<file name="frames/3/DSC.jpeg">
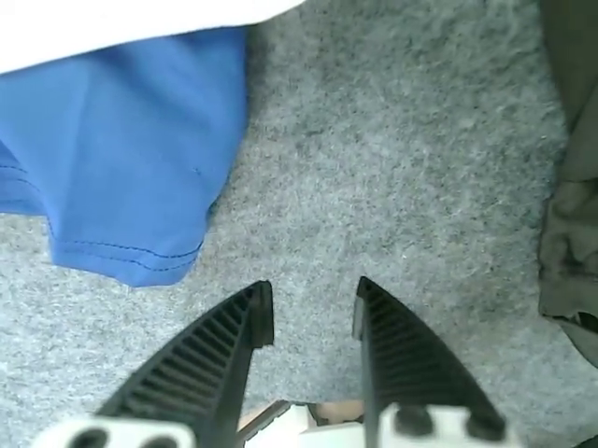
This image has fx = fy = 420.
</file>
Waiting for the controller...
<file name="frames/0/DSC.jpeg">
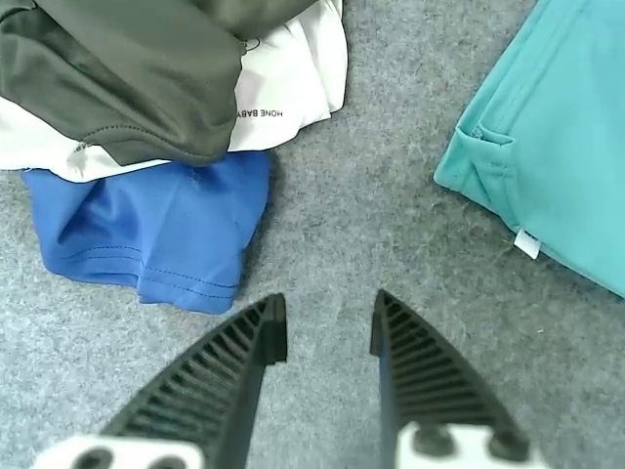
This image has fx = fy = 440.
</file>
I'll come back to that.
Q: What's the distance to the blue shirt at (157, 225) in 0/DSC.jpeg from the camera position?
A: 9.2 in
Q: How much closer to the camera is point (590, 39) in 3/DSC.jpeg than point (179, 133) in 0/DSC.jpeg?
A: 2.8 in
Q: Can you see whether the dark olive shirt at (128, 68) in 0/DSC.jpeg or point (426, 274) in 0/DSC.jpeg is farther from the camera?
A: point (426, 274) in 0/DSC.jpeg
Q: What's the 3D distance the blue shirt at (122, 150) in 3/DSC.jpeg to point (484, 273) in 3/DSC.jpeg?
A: 6.7 in
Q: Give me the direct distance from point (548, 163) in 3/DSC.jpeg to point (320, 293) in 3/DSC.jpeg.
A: 4.5 in
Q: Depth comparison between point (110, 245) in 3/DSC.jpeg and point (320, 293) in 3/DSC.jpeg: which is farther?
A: point (320, 293) in 3/DSC.jpeg
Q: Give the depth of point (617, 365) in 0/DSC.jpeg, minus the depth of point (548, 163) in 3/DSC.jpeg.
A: 3.0 in
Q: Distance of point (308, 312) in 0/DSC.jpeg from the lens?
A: 10.4 in
